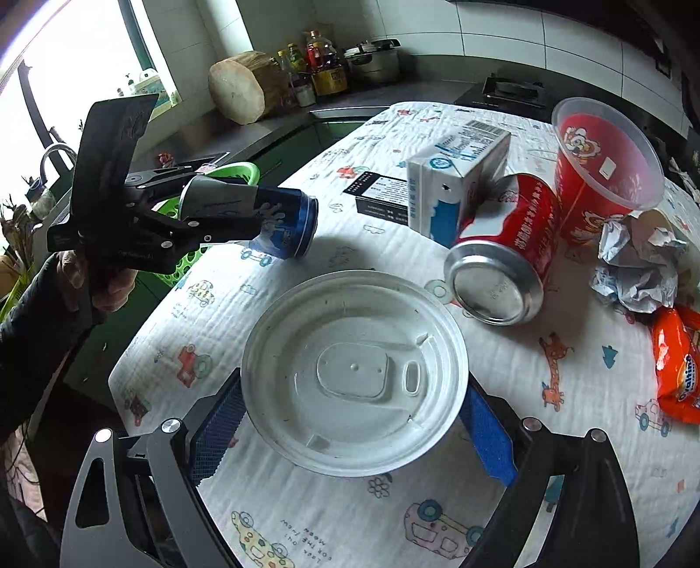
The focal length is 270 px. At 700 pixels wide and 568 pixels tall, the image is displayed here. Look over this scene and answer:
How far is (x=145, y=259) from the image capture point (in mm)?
121

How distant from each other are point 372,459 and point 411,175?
15.9 cm

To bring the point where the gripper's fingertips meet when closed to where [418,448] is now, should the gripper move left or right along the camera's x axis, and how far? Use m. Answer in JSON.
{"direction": "right", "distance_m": 0.024}

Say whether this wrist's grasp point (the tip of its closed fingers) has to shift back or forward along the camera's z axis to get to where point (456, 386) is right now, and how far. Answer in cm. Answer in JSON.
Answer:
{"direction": "back", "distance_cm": 3.4}

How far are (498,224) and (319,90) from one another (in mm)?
958

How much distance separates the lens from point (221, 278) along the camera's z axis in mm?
251

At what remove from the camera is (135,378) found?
0.197 m

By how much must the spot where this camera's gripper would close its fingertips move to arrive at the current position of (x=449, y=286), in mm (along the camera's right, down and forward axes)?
(60, -43, 25)

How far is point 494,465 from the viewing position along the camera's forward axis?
6.7cm

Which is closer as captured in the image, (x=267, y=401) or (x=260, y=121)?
(x=267, y=401)

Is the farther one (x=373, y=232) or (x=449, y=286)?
(x=373, y=232)

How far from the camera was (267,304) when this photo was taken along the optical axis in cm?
21.4

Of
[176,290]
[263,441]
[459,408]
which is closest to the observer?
[459,408]

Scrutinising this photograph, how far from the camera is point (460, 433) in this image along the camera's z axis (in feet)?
0.414

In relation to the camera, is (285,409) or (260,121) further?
(260,121)

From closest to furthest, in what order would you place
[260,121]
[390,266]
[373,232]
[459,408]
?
[459,408] < [390,266] < [373,232] < [260,121]

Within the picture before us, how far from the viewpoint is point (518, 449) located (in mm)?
62

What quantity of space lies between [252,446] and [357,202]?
0.229 meters

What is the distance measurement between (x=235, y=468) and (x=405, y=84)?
1131mm

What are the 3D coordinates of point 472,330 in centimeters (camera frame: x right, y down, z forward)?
(8.0, 2.1, 16.1)

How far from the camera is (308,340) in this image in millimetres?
122

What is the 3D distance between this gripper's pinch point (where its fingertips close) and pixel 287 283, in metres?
0.119

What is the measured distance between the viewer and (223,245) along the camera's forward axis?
28.5cm

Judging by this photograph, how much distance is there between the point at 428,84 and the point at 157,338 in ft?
3.485

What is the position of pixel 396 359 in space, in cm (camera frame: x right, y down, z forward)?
(2.1, 2.7, 11.4)

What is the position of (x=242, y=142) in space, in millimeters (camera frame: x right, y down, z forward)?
(-306, -446, 638)

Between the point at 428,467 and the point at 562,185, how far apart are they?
0.201m
